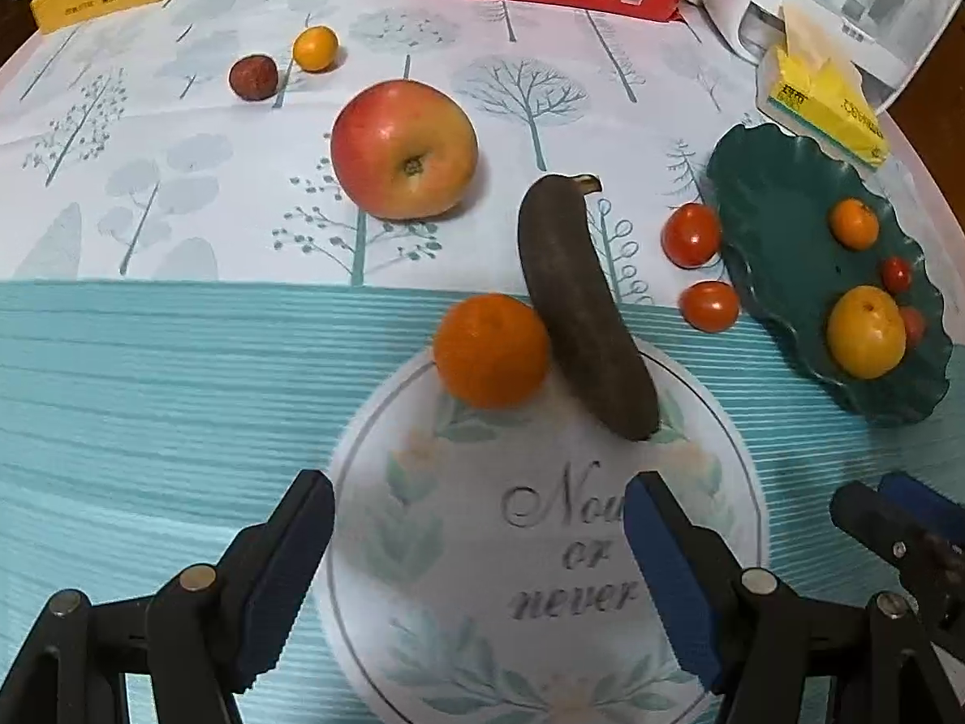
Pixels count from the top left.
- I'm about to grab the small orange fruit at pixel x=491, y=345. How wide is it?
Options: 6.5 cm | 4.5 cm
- 4.5 cm
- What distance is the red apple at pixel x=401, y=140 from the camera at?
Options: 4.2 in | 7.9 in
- 7.9 in
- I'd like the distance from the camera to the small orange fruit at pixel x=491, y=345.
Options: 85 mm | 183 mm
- 183 mm
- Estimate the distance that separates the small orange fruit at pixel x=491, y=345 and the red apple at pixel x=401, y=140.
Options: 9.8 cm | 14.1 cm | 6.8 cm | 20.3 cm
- 9.8 cm
